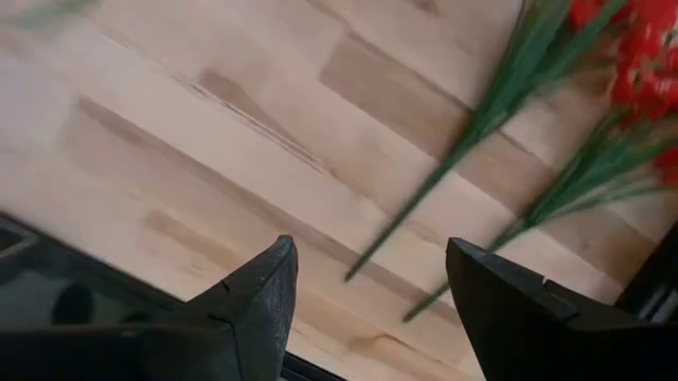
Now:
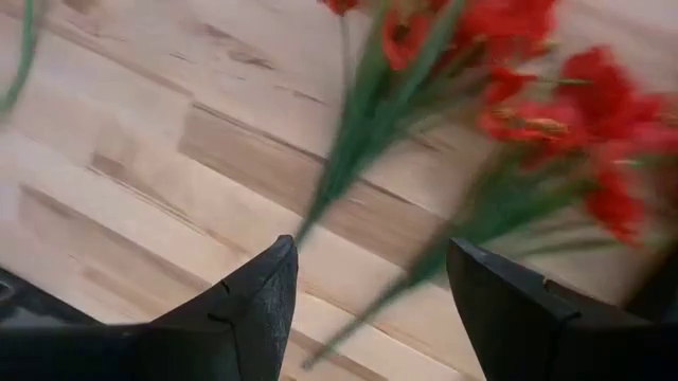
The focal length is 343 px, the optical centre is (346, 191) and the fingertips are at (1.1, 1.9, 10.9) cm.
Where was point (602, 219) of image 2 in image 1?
[664, 172]
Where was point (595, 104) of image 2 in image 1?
out of view
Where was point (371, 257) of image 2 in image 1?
[490, 203]
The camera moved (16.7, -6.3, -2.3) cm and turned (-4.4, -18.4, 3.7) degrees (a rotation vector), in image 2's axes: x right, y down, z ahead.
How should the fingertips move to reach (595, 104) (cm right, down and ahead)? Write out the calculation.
Same point in image 1: out of view, so can't triangulate
Estimated depth ~ 16.4 cm
Right of the camera ~ 12.1 cm
Down from the camera ~ -4.2 cm
Offset = (right, down, depth) - fingertips = (12.1, -4.2, 16.4) - (1.1, 1.9, 10.9) = (11.0, -6.1, 5.5) cm
Between the fingers? no
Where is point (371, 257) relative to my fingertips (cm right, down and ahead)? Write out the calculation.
Same point in image 1: (490, 203)
Lens distortion: small
Without the rotation = (490, 203) rotated by (4.4, 18.4, -3.7) degrees = (646, 161)
Parallax in x = 646 - 371 = 275 px
Pixels from centre = 646 - 346 = 300 px
Depth = (focal length * move right - pixels from centre * move ahead) / parallax = (343 * 16.7 - 300 * (-2.3)) / 275 = (5728.1 - (-690)) / 275 = 6418.1 / 275 = 23.3 cm
Right of the camera = (x - centre x) * depth / focal length = (371 - 346) * 23.3 / 343 = 1.7 cm
Down from the camera = (y - centre y) * depth / focal length = (257 - 191) * 23.3 / 343 = 4.5 cm
Offset = (right, down, depth) - fingertips = (1.7, 4.5, 23.3) - (1.1, 1.9, 10.9) = (0.6, 2.6, 12.4) cm
Between the fingers? no
